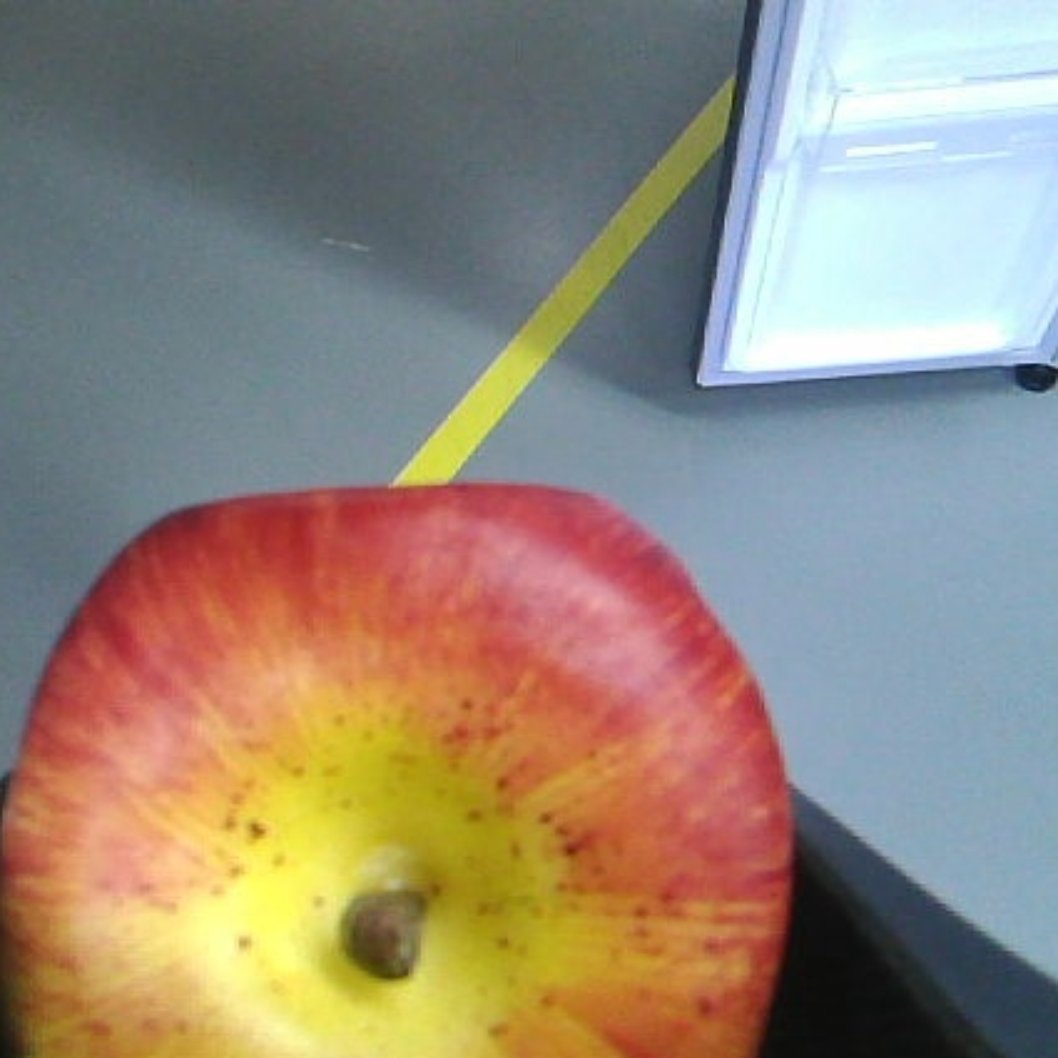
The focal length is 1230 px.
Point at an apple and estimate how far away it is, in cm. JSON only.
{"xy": [394, 894], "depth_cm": 10.2}
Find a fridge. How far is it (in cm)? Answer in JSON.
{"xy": [969, 185], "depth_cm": 113.3}
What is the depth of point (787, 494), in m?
1.345
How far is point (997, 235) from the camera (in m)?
1.193
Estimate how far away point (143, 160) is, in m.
1.763
